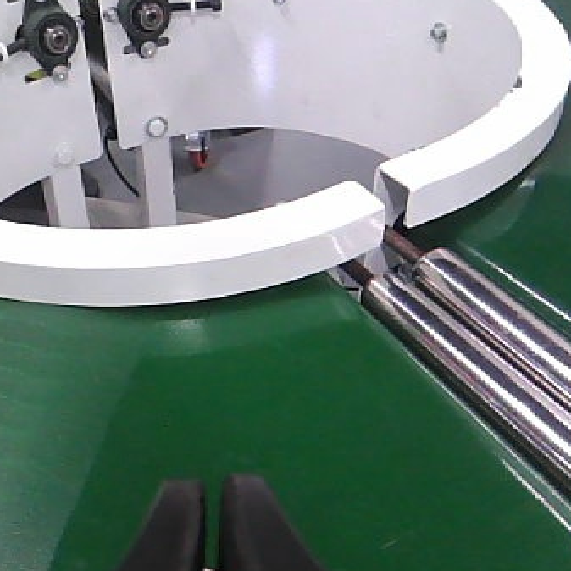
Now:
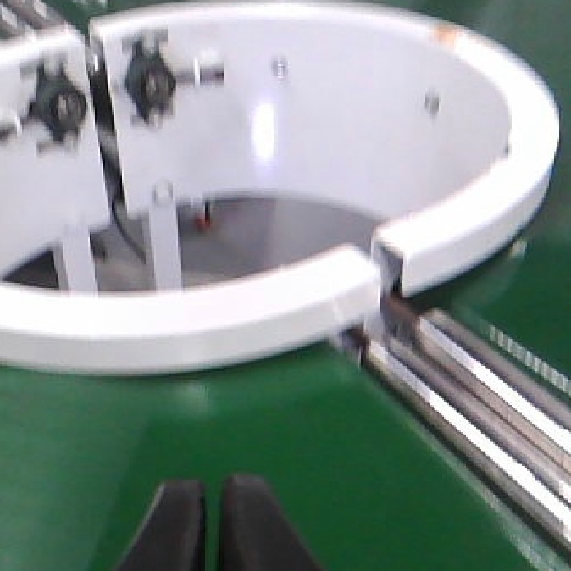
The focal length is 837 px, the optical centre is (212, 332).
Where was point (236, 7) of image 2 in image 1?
out of view
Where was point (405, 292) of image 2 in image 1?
[409, 226]
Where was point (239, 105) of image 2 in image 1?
[238, 36]
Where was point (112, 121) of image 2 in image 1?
[104, 51]
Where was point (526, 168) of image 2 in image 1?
[537, 100]
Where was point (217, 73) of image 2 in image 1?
[214, 2]
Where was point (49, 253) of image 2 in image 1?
[39, 187]
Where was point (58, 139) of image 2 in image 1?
[47, 70]
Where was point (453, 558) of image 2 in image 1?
[454, 496]
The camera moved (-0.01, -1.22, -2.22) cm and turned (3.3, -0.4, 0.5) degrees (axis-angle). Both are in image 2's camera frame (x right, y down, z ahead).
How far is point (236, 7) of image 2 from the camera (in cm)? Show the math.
Match in image 1: out of view, so can't triangulate
Estimated depth ~ 99.1 cm
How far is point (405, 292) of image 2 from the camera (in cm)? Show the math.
Match in image 1: (409, 226)
Lens distortion: small
Corrected for the turn = (409, 226) rotated by (-3.3, 0.4, -0.5) degrees = (413, 273)
Parallax in y = 273 - 292 = -19 px
Pixels from centre = 273 - 332 = -59 px
Depth = (focal length * move down - pixels from centre * move ahead) / parallax = (837 * (-1.22) - (-59) * (-2.22)) / (-19) = (-1021.14 - 130.98) / (-19) = -1152.12 / (-19) = 60.6 cm
